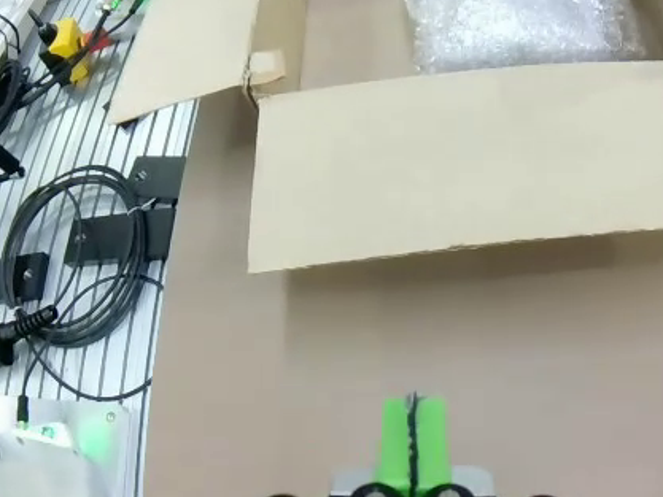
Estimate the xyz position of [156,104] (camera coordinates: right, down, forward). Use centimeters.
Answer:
(-11.9, -9.8, 37.3)

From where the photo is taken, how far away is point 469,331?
0.358 m

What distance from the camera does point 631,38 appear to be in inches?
14.62

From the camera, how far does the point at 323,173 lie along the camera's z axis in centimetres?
32.8

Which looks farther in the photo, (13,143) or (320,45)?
(13,143)

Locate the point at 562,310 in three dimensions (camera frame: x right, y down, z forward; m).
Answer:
(0.146, 0.039, 0.346)

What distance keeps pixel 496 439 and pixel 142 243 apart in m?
0.435

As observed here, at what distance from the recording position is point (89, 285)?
0.623m

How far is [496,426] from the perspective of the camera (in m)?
0.326

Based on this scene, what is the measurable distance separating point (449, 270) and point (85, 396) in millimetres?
406

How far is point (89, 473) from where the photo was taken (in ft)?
1.637

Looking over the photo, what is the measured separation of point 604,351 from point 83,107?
75.2 centimetres

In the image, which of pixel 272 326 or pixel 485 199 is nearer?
pixel 485 199

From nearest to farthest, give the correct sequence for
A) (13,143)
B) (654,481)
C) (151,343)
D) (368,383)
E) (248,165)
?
(654,481) → (368,383) → (248,165) → (151,343) → (13,143)

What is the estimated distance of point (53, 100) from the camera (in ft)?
2.670

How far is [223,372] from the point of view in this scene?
15.43 inches

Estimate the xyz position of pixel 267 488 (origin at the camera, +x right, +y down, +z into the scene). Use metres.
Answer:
(-0.042, 0.152, 0.347)

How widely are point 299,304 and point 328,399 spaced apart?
0.234 ft

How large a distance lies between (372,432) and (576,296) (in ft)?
0.513

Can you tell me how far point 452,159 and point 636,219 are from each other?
10.6cm

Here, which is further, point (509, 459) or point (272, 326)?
point (272, 326)

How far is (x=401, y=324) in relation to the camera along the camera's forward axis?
0.373 metres

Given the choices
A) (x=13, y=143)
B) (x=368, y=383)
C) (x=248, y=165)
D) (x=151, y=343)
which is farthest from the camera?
(x=13, y=143)
